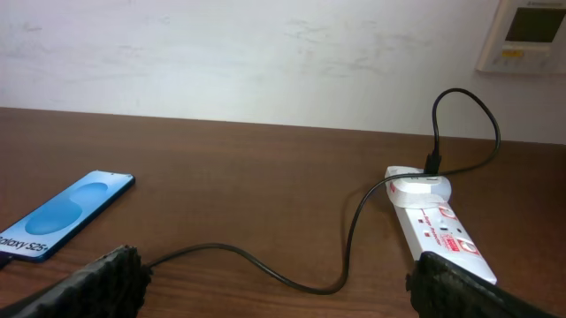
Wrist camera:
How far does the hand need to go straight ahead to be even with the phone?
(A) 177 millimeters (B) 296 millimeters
(A) 177 millimeters
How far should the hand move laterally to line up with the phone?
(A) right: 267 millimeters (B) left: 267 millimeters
(B) left: 267 millimeters
